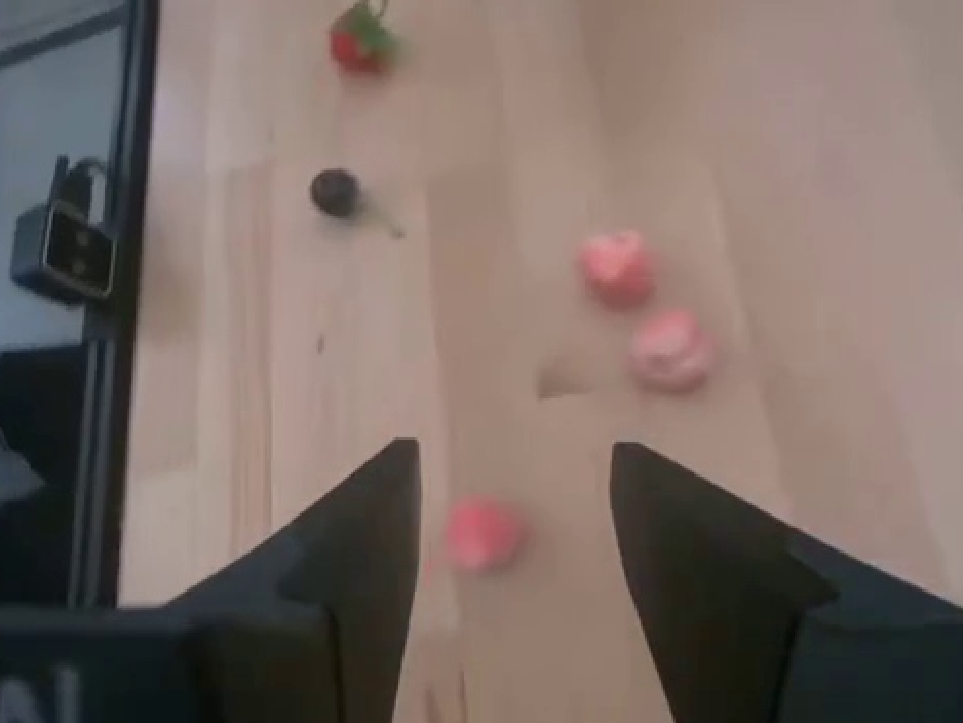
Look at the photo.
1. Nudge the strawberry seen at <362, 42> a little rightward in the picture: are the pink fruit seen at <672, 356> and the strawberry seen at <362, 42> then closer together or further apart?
closer together
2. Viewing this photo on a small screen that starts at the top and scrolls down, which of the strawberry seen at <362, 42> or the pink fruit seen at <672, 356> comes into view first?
the strawberry
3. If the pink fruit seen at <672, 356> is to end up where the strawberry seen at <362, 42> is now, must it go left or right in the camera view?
left
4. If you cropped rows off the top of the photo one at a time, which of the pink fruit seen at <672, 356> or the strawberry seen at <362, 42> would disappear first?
the strawberry
